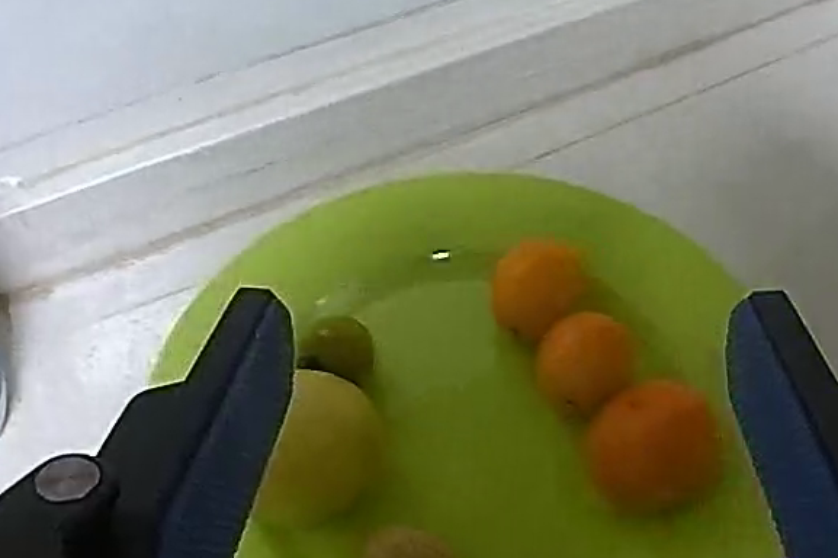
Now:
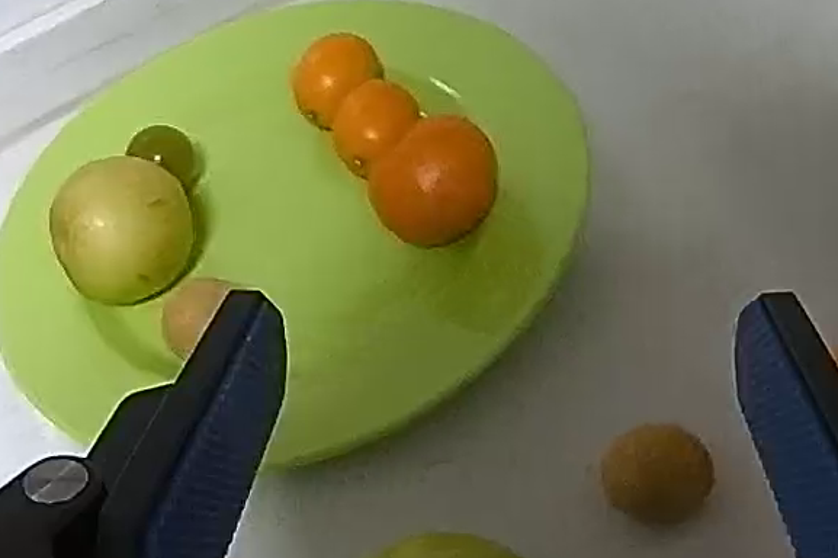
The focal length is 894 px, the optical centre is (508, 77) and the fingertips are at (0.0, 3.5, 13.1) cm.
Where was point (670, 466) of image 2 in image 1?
out of view
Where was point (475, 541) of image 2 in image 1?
out of view
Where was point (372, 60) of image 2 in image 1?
[583, 283]
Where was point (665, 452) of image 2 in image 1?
out of view
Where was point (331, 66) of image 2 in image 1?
[539, 282]
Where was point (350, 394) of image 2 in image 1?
out of view
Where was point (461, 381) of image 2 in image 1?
out of view
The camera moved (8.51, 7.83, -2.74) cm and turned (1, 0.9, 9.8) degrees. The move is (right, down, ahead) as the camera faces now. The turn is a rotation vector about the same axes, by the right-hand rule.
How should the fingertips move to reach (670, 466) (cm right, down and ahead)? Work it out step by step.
Same point in image 1: out of view, so can't triangulate
Estimated depth ≈ 20.4 cm
Right of the camera ≈ 4.0 cm
Down from the camera ≈ 9.6 cm
Offset = (right, down, depth) − fingertips = (4.0, 9.6, 20.4) − (0.0, 3.5, 13.1) = (4.0, 6.1, 7.3) cm
Would the fingertips close on that exact spot? no
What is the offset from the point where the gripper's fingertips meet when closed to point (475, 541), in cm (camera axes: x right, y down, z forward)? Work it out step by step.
Same point in image 1: out of view, so can't triangulate
Estimated depth ≈ 17.8 cm
Right of the camera ≈ -0.7 cm
Down from the camera ≈ 10.2 cm
Offset = (right, down, depth) − fingertips = (-0.7, 10.2, 17.8) − (0.0, 3.5, 13.1) = (-0.7, 6.7, 4.7) cm
Would the fingertips close on that exact spot? no
